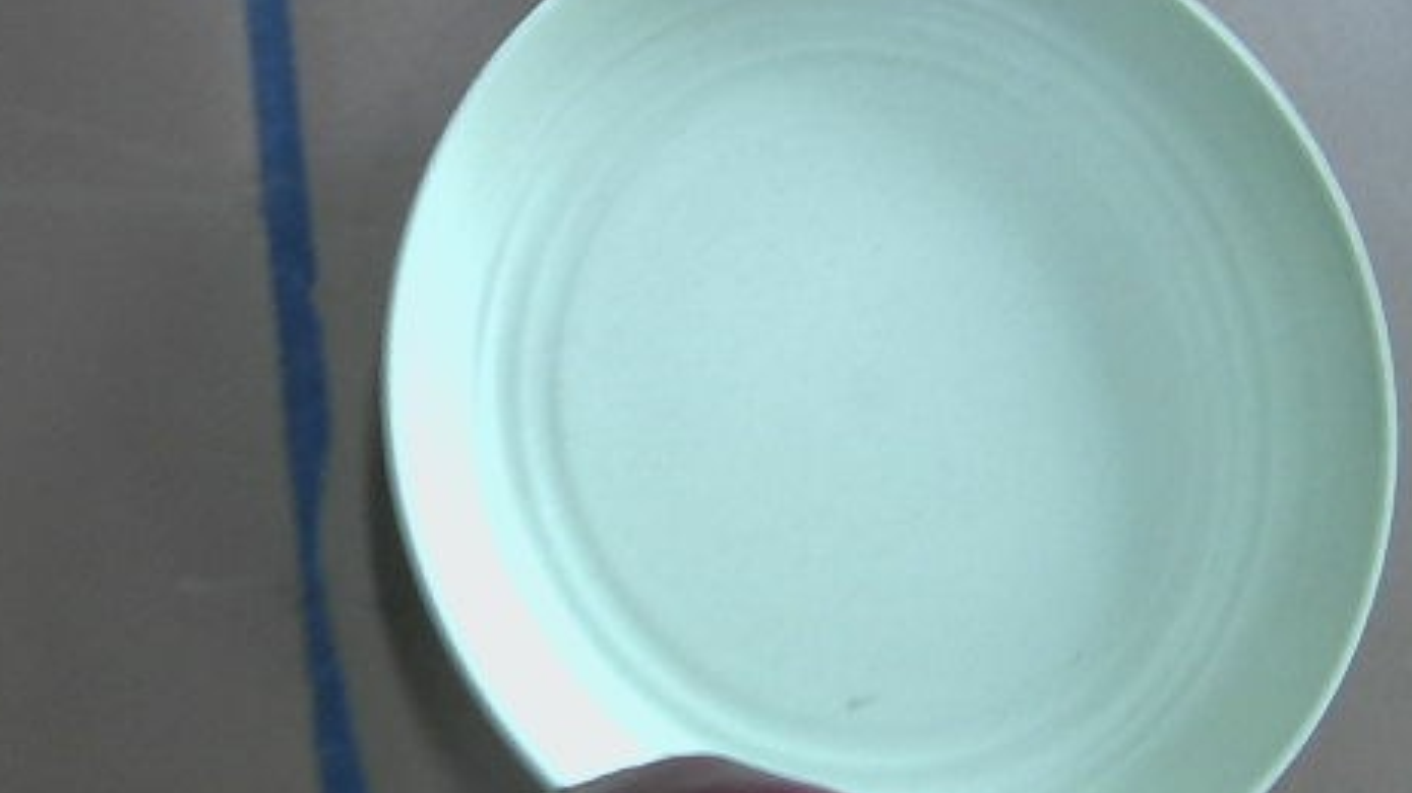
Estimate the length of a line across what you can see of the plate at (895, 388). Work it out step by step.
True size ~ 23.0 cm
Opposite edges: (403, 232), (1390, 519)
Size in the image = sqrt((1390 - 403)**2 + (519 - 232)**2) = 1028 px
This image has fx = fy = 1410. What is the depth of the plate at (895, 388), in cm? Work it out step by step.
Depth = focal length * true size / size in the image = 1410 * 23.0 / 1028 = 31.5 cm
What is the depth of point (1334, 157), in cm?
36.6
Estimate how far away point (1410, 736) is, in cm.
34.1
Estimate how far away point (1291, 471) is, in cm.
32.8
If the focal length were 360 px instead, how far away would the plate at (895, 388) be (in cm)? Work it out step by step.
Depth = focal length * true size / size in the image = 360 * 23.0 / 1028 = 8.1 cm
